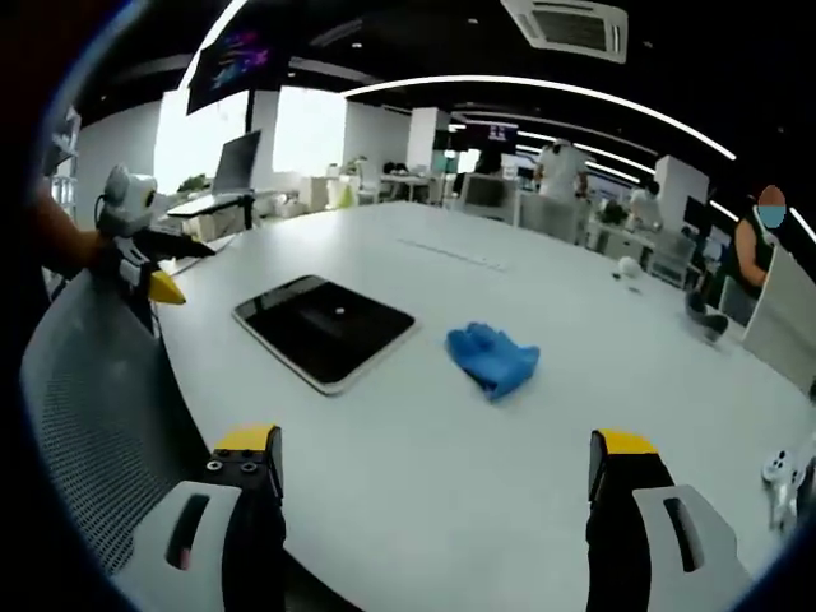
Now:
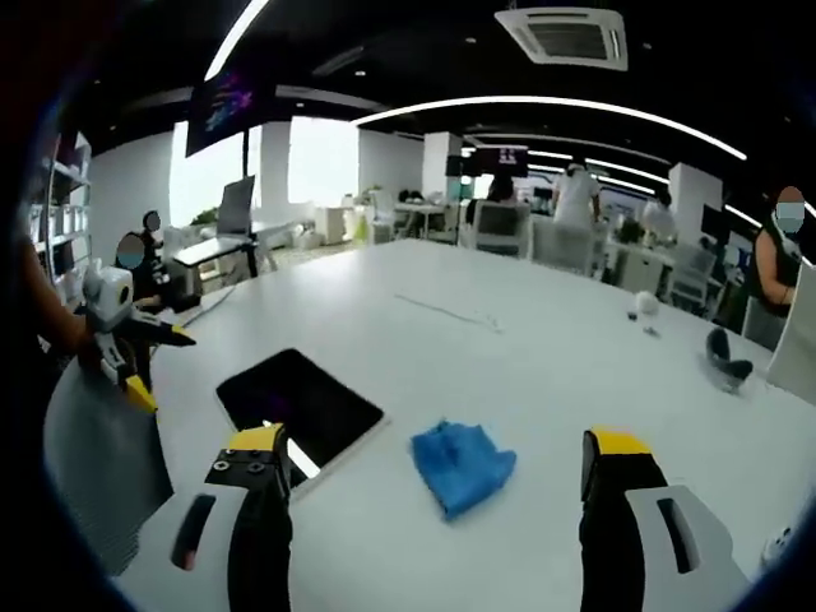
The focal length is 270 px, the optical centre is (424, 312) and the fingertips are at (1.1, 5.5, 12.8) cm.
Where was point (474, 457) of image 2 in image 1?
[506, 348]
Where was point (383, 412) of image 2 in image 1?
[414, 319]
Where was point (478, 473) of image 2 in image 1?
[513, 359]
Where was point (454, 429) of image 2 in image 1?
[483, 329]
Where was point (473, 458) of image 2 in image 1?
[505, 348]
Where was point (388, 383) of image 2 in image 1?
[409, 299]
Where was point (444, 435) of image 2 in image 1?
[474, 335]
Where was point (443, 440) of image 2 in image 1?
[474, 338]
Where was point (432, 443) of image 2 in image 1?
[466, 338]
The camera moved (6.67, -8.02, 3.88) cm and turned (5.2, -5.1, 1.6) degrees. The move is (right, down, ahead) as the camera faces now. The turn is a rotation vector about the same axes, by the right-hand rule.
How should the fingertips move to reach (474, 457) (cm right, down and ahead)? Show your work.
Match in image 1: (506, 348)
Lens distortion: too large to triangulate
Depth by eye ≈ 23.8 cm
Right of the camera ≈ 4.9 cm
Down from the camera ≈ 14.5 cm
Offset = (right, down, depth) - fingertips = (4.9, 14.5, 23.8) - (1.1, 5.5, 12.8) = (3.8, 9.0, 11.0) cm
Between the fingers? no
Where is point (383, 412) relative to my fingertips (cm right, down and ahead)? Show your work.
Match in image 1: (414, 319)
Lens distortion: too large to triangulate
Depth by eye ≈ 30.8 cm
Right of the camera ≈ -5.0 cm
Down from the camera ≈ 12.1 cm
Offset = (right, down, depth) - fingertips = (-5.0, 12.1, 30.8) - (1.1, 5.5, 12.8) = (-6.1, 6.6, 18.0) cm
Between the fingers? no
